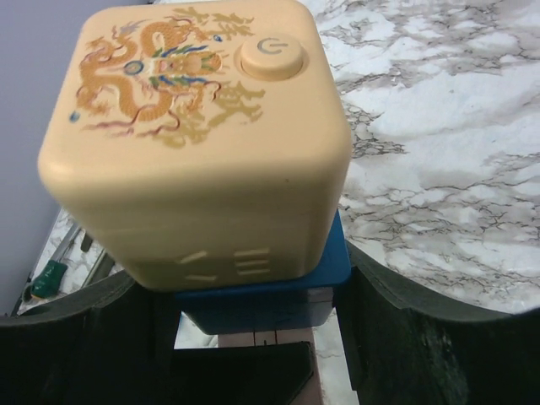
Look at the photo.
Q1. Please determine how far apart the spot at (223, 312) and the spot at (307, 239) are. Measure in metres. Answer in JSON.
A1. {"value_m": 0.054}

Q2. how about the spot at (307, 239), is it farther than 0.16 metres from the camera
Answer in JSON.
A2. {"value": false}

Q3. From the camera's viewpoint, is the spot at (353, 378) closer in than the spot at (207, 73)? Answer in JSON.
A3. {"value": false}

